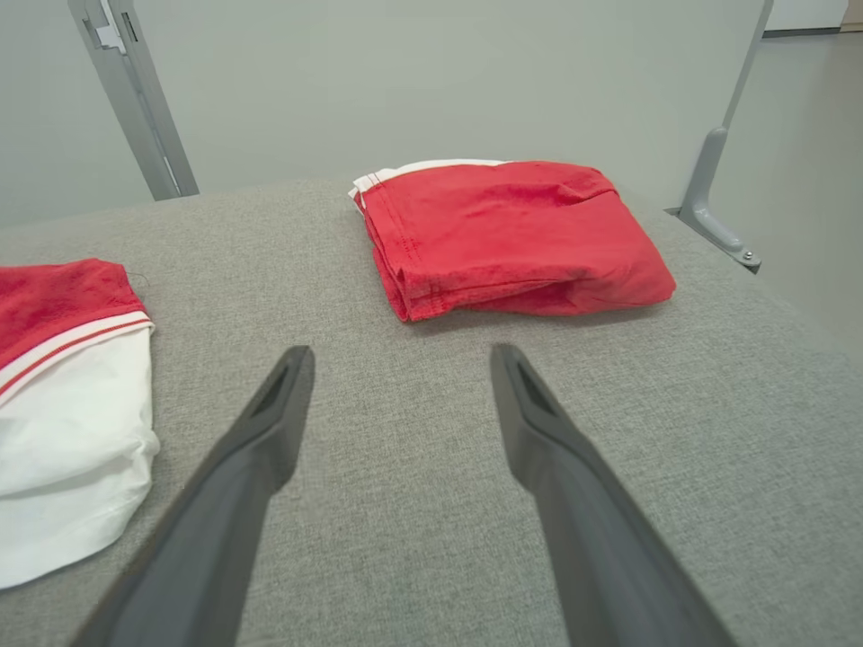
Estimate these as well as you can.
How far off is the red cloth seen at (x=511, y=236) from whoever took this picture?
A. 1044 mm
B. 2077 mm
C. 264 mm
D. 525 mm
C
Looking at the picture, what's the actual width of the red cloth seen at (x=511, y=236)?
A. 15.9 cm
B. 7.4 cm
A
